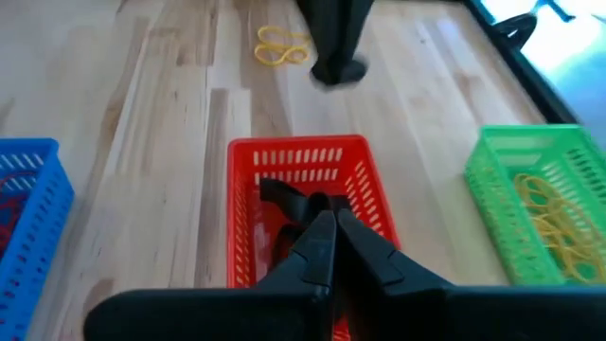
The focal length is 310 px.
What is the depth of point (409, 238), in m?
0.27
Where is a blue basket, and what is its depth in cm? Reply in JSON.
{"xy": [28, 154], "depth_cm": 22.5}
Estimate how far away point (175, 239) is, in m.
0.25
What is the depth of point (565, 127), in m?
0.29
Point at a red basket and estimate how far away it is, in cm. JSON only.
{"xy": [325, 164], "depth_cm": 27.2}
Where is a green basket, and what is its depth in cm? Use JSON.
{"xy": [550, 152], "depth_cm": 31.3}
